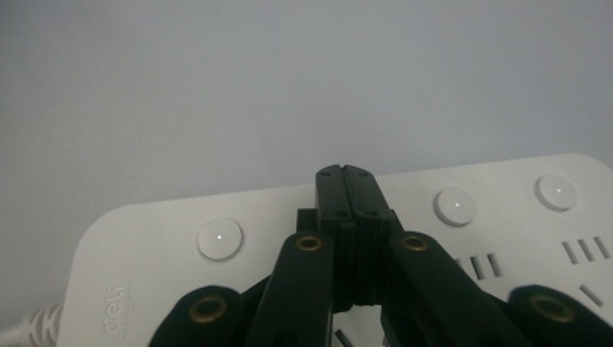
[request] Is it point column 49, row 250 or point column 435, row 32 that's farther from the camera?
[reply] Point column 435, row 32
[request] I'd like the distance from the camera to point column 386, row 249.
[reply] About 71 mm
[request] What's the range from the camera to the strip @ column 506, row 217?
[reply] About 114 mm
